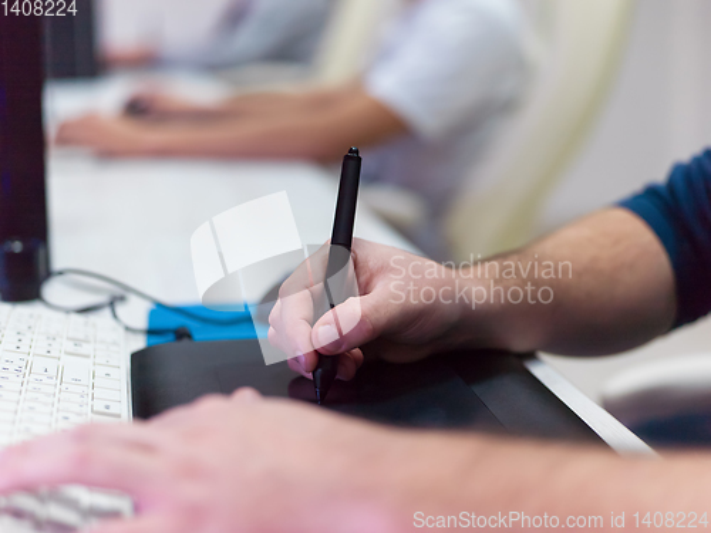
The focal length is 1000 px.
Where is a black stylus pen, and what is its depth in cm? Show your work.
Pixel: (339, 262)
Opposite edges: (322, 401), (353, 148)
Size in the image = √((353 − 322)² + (401 − 148)²) = 255 px
Real size ≈ 14.5 cm
Depth = focal length × real size ÷ size in the image = 1000 × 14.5 ÷ 255 = 56.9 cm
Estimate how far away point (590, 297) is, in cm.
66.1
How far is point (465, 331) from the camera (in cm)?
60.4
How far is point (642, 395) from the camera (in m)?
0.647
